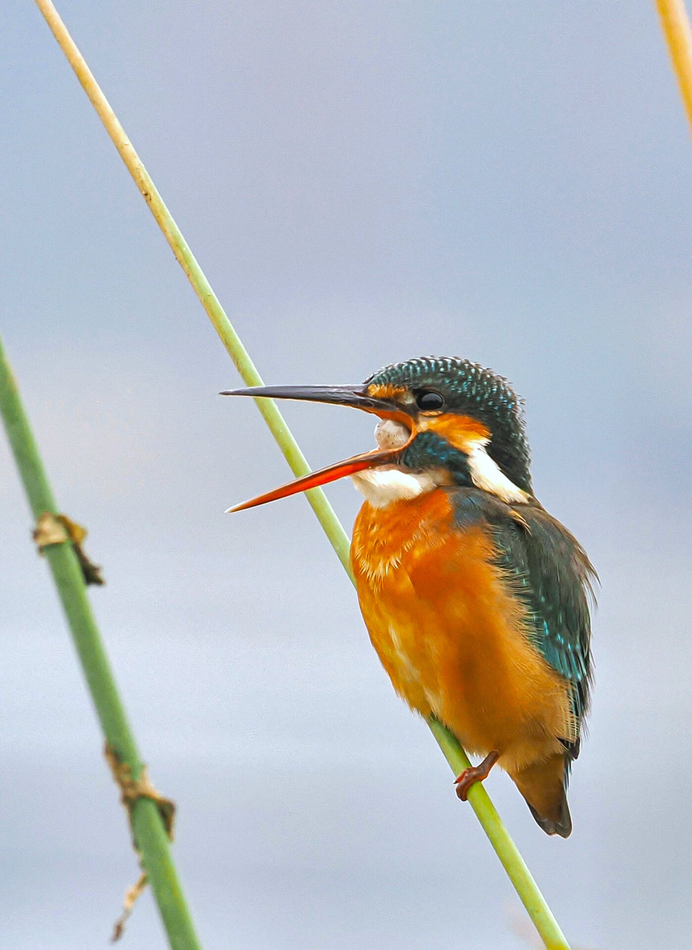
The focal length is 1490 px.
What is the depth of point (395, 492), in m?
0.376
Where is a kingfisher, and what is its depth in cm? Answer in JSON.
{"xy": [466, 570], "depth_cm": 37.4}
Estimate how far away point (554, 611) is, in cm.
39.5
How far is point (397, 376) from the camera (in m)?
0.377
